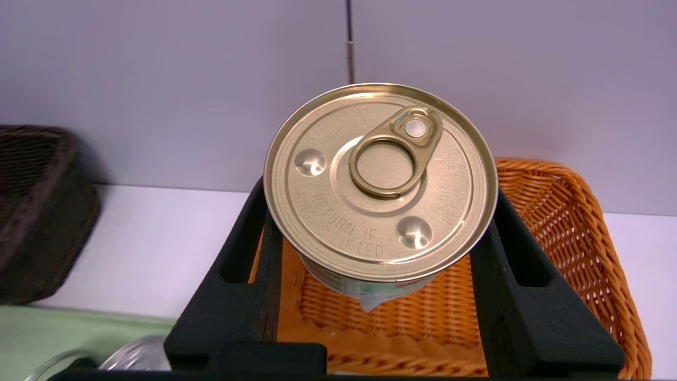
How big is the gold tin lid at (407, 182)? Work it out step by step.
Real size ≈ 6.7 cm
Endpoints: (264, 182), (497, 182)
Apparent size = 497 - 264 = 233 px
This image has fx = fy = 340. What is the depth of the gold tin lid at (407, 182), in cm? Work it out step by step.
Depth = focal length * real size / apparent size = 340 * 6.7 / 233 = 9.8 cm
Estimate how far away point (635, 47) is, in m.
0.24
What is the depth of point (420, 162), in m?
0.10
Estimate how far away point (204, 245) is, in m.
0.40
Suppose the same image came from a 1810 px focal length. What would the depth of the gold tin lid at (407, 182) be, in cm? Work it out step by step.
Depth = focal length * real size / apparent size = 1810 * 6.7 / 233 = 52.0 cm
